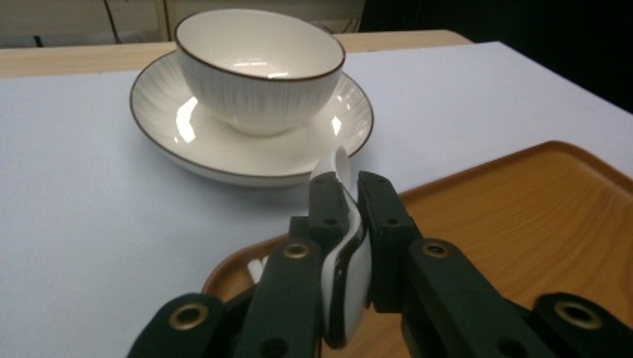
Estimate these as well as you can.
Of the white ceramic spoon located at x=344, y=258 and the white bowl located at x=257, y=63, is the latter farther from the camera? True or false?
True
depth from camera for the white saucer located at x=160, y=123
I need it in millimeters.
235 millimeters
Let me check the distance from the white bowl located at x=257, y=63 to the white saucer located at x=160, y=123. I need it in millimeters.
92 millimeters
